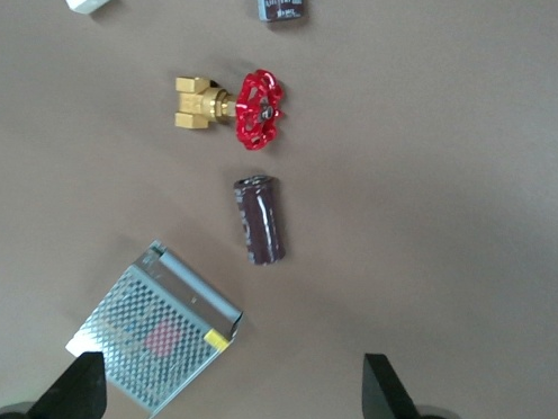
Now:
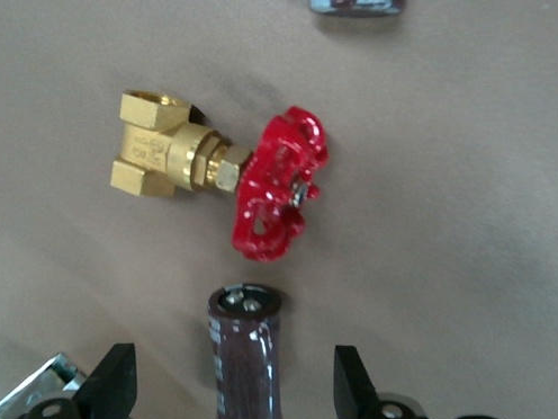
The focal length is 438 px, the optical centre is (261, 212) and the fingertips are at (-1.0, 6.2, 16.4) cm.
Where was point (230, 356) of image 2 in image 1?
[248, 206]
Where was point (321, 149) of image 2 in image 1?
[275, 88]
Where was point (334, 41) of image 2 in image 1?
[278, 34]
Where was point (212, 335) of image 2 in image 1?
[237, 201]
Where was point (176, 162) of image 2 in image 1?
[206, 107]
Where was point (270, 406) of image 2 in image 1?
[274, 236]
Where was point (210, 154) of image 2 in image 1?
[222, 100]
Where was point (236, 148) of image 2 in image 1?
[235, 96]
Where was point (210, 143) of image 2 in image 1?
[222, 95]
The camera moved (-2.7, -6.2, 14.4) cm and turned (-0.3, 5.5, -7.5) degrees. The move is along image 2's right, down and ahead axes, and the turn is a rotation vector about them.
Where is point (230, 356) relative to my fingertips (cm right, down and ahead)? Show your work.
Match in image 1: (248, 206)
Lens distortion: small
With the camera's turn undone = (248, 206) rotated by (0.3, -5.5, 7.5) degrees = (207, 199)
Disparity in y = 199 - 356 = -157 px
Pixels from centre = 199 - 212 = -13 px
Depth = (focal length · move down - pixels from centre · move ahead) / disparity = (438 · (-6.2) - (-13) · 14.4) / (-157) = (-2715.6 - (-187.2)) / (-157) = -2528.4 / (-157) = 16.1 cm
Right of the camera = (x - centre x) · depth / focal length = (230 - 261) · 16.1 / 438 = -1.1 cm
Down from the camera = (y - centre y) · depth / focal length = (356 - 212) · 16.1 / 438 = 5.3 cm
From the fingertips = (right, down, depth) - fingertips = (-1.1, 5.3, 16.1) - (-1.0, 6.2, 16.4) = (-0.1, -0.9, -0.3) cm
If I closed now, would that point be between the fingertips? yes
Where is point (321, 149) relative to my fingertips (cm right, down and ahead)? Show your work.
Match in image 1: (275, 88)
Lens distortion: small
With the camera's turn undone = (275, 88) rotated by (0.3, -5.5, 7.5) degrees = (249, 86)
Disparity in x = 249 - 321 = -72 px
Pixels from centre = 249 - 261 = -12 px
Depth = (focal length · move right - pixels from centre · move ahead) / disparity = (438 · (-2.7) - (-12) · 14.4) / (-72) = (-1182.6 - (-172.8)) / (-72) = -1009.8 / (-72) = 14.0 cm
Right of the camera = (x - centre x) · depth / focal length = (321 - 261) · 14.0 / 438 = 1.9 cm
Down from the camera = (y - centre y) · depth / focal length = (149 - 212) · 14.0 / 438 = -2.0 cm
From the fingertips = (right, down, depth) - fingertips = (1.9, -2.0, 14.0) - (-1.0, 6.2, 16.4) = (2.9, -8.2, -2.4) cm
If I closed now, would that point be between the fingertips? no
